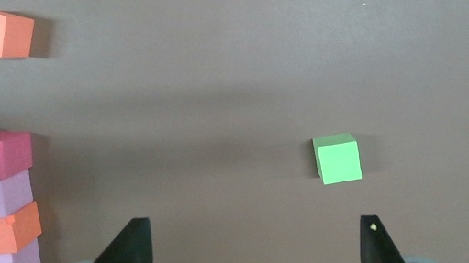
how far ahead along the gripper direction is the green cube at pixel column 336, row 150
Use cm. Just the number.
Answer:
35.9
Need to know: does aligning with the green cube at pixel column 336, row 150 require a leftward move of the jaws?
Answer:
No.
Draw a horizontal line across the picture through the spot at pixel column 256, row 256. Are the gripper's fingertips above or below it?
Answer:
Above.
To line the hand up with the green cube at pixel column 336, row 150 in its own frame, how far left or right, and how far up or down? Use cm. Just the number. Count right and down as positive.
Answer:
[9.8, 7.0]
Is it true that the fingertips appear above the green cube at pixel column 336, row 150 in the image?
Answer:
No.
